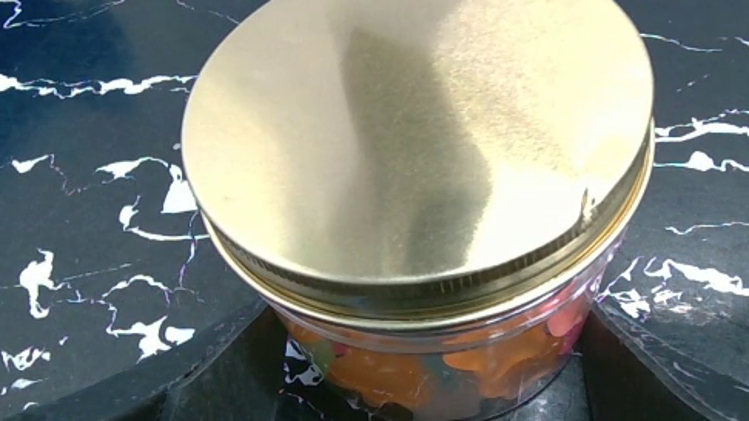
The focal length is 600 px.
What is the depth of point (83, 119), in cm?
20.7
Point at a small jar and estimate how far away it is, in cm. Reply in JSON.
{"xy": [418, 138], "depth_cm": 9.6}
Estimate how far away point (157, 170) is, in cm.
19.2
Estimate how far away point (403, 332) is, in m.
0.091
